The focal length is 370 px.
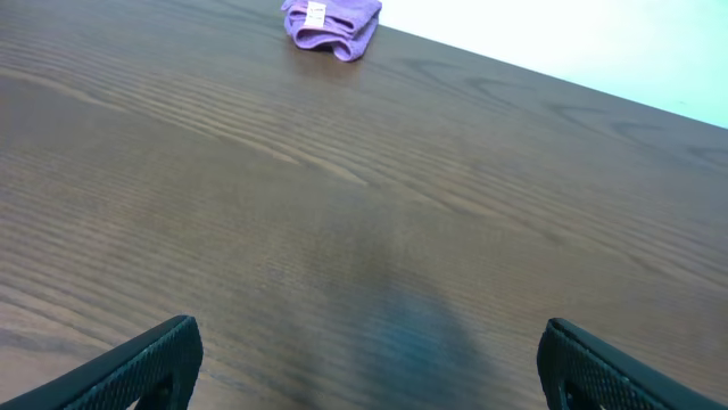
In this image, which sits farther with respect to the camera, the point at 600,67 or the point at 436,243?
the point at 600,67

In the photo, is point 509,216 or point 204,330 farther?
point 509,216

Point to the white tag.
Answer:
[316,14]

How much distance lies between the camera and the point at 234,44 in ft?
1.44

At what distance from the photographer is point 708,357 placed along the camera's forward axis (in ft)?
0.89

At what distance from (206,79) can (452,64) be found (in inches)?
12.88

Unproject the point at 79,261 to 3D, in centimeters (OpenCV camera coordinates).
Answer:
(-17.8, 3.5, 22.7)

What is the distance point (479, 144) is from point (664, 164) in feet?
0.82

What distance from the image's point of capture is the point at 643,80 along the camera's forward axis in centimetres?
56.2

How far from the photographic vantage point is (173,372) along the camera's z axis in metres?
0.08

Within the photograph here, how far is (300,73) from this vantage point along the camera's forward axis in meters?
0.42

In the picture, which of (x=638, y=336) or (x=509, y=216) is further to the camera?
(x=509, y=216)

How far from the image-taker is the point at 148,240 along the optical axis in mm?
246

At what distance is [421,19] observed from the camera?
1.861 ft

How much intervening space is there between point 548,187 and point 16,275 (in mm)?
424

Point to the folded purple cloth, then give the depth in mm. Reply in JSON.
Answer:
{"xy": [340, 26], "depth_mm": 430}

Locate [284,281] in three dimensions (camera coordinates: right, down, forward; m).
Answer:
(-0.054, 0.050, 0.245)

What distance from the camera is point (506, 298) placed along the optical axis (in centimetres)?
27.0

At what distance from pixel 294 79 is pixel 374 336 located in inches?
11.90
